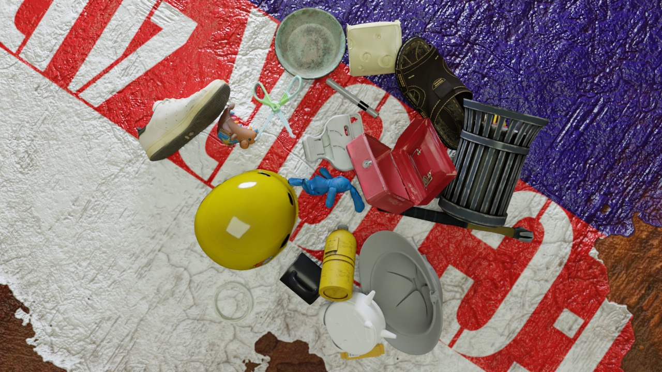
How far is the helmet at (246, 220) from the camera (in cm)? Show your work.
Endpoints: (194, 219), (296, 219)
Physical size ≈ 21.9 cm
Size in pixels = 296 − 194 = 102 px
Focal length ≈ 470 px
Depth = focal length × physical size / size in pixels = 470 × 21.9 / 102 = 100.9 cm
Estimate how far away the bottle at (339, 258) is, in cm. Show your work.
Endpoints: (341, 224), (335, 301)
Physical size ≈ 16.5 cm
Size in pixels = √((341 − 335)² + (301 − 224)²) = 77 px
Depth = focal length × physical size / size in pixels = 470 × 16.5 / 77 = 100.7 cm
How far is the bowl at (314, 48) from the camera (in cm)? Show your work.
Endpoints: (310, 7), (310, 79)
Physical size ≈ 16.0 cm
Size in pixels = 79 − 7 = 72 px
Depth = focal length × physical size / size in pixels = 470 × 16.0 / 72 = 104.4 cm
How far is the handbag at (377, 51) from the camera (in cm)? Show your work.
Endpoints: (373, 22), (373, 75)
Physical size ≈ 11.5 cm
Size in pixels = 75 − 22 = 53 px
Depth = focal length × physical size / size in pixels = 470 × 11.5 / 53 = 102.0 cm
